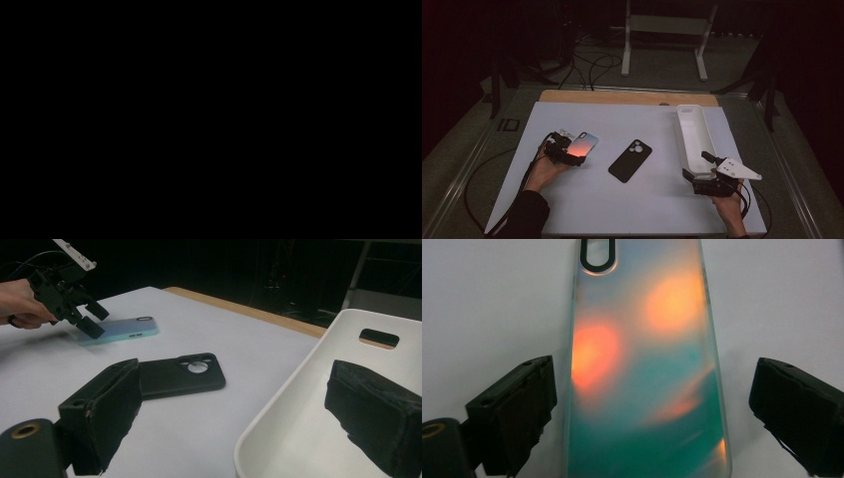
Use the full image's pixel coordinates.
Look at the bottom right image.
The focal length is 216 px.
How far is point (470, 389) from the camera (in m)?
0.106
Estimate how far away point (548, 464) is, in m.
0.090
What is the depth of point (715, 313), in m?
0.123
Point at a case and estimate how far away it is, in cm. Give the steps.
Position in the image: (646, 363)
Endpoints: (567, 358), (718, 358)
Span in the image = 718 - 567 = 151 px
True span ≈ 8.0 cm
Depth = focal length × true span / span in the image = 216 × 8.0 / 151 = 11.4 cm
